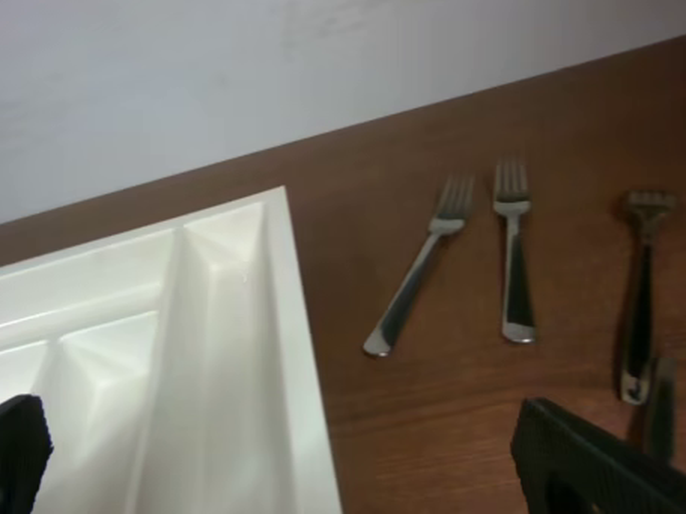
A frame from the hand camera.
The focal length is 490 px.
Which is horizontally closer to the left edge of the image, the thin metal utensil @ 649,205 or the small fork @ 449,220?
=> The small fork.
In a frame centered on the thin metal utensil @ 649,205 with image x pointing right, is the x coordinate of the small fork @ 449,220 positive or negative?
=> Negative.
